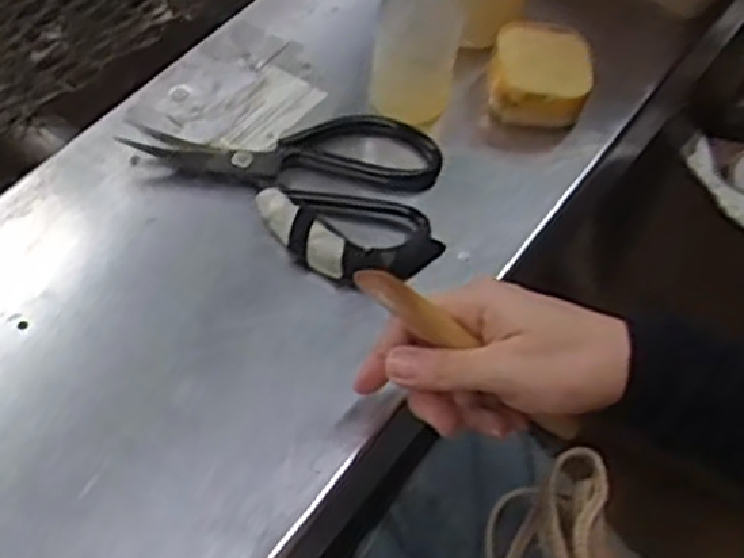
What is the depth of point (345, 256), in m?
0.519
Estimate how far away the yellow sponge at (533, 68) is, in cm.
60.1
